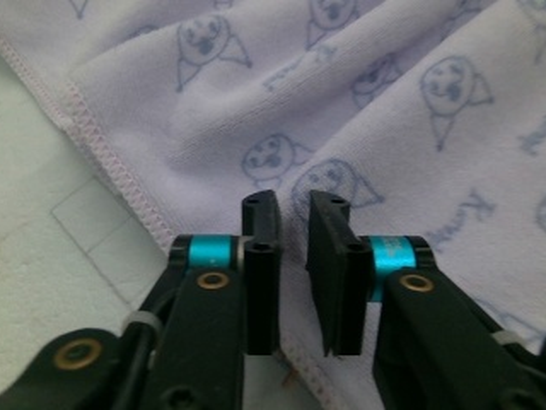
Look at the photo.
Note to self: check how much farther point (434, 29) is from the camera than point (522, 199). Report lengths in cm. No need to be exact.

4 cm

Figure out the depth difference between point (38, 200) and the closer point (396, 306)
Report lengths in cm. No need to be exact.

6 cm

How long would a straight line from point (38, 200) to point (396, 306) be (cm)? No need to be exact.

13 cm

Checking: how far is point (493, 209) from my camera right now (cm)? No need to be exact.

11 cm

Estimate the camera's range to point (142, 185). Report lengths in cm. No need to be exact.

11 cm

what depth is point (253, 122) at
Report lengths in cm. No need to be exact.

13 cm

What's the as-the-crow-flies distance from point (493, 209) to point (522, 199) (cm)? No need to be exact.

1 cm

